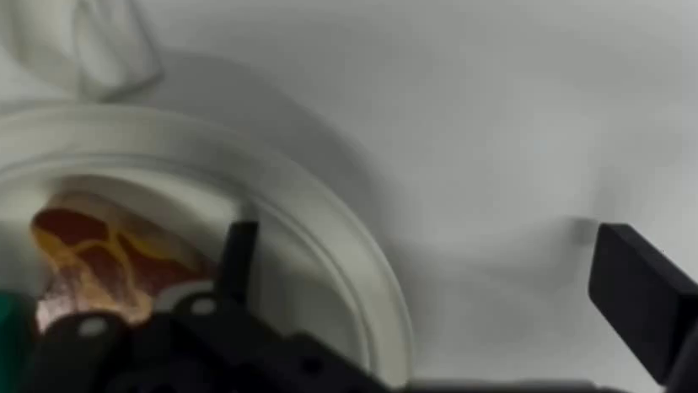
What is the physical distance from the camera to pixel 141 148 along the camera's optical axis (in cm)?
14.5

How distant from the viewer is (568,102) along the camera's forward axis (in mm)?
159

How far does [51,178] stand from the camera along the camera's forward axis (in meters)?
0.146

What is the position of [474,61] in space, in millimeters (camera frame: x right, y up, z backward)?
(30, 33, -153)

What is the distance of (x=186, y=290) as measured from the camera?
12.3cm

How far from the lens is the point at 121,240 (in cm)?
14.5

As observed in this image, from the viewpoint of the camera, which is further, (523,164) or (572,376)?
(572,376)

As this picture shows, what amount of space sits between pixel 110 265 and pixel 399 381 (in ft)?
0.278

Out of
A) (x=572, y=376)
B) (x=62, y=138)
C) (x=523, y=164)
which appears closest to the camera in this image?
(x=62, y=138)

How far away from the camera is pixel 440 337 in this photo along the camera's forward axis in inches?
7.11

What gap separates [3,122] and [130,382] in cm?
7.3

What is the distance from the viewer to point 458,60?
15.2 centimetres

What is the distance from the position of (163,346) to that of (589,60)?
0.120 metres

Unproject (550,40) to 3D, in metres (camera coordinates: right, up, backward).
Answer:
(0.049, 0.038, -0.153)

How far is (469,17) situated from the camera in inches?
5.85

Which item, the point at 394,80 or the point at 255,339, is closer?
the point at 255,339

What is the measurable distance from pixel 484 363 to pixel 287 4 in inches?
4.57

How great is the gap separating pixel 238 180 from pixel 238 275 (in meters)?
0.031

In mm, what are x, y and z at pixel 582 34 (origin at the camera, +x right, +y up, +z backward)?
(57, 40, -153)

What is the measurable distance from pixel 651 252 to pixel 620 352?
5.9 cm

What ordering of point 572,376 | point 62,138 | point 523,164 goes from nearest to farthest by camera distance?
point 62,138 < point 523,164 < point 572,376

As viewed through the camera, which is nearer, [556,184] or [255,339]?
[255,339]

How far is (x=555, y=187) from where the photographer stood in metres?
0.168
